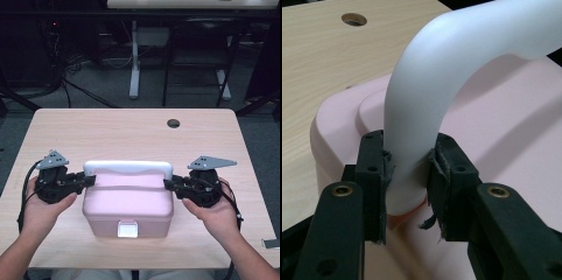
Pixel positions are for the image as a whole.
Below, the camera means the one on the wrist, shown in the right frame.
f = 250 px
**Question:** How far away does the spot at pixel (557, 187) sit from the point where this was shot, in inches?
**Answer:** 6.1 in

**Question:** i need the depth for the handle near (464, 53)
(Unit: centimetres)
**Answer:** 8.1 cm

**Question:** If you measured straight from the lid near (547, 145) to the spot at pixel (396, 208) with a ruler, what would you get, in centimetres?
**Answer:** 12.5 cm

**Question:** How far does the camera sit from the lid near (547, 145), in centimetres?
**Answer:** 18.0 cm

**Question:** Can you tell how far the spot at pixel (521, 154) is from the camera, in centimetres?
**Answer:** 16.8 cm

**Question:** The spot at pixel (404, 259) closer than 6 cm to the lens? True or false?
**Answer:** false

